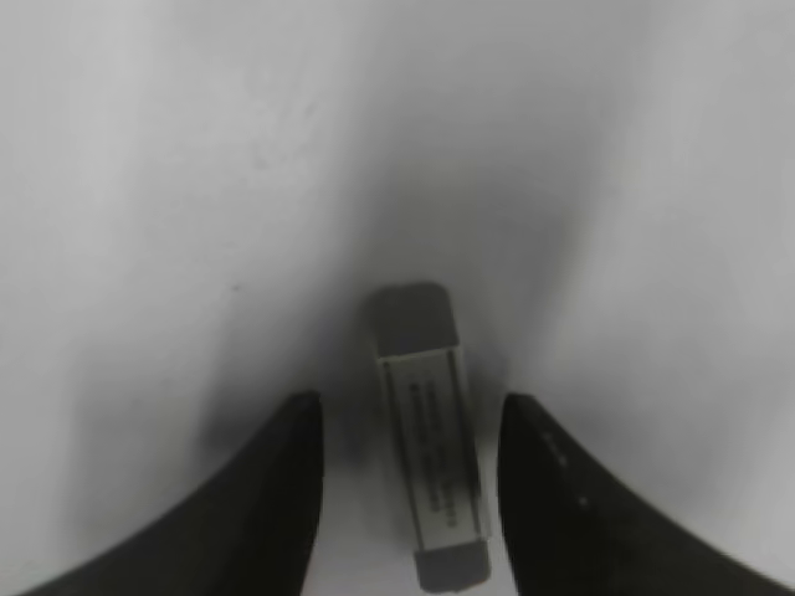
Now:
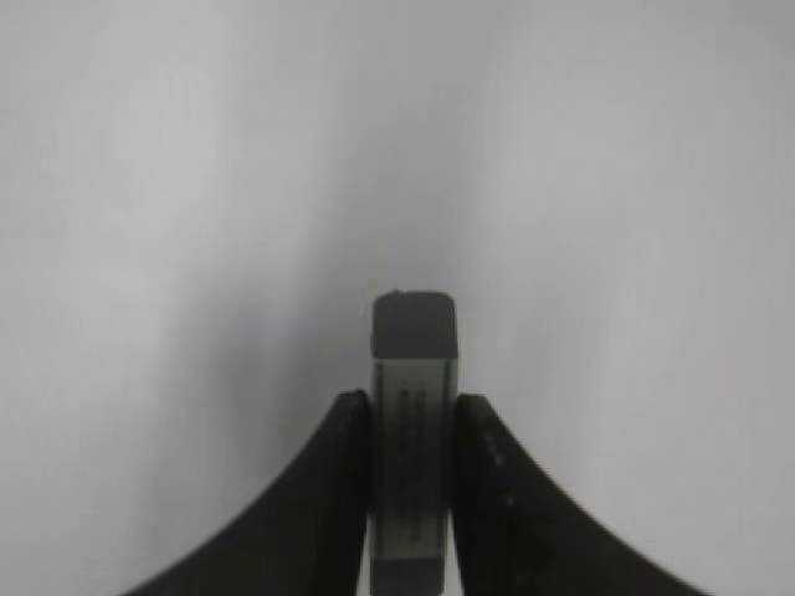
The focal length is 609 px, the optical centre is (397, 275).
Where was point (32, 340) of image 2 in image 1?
out of view
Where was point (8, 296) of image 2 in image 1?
out of view
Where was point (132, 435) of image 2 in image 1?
[306, 70]
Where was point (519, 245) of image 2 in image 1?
out of view
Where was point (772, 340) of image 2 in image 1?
out of view
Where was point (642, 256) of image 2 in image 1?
out of view
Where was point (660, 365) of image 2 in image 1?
out of view
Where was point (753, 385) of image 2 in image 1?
out of view
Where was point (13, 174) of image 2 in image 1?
out of view
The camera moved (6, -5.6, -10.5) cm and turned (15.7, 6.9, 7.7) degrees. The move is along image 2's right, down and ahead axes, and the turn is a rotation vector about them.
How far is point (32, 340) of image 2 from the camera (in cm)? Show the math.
In image 1: out of view, so can't triangulate
Estimated depth ≈ 19.6 cm
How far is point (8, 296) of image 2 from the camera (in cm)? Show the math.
In image 1: out of view, so can't triangulate
Estimated depth ≈ 19.3 cm
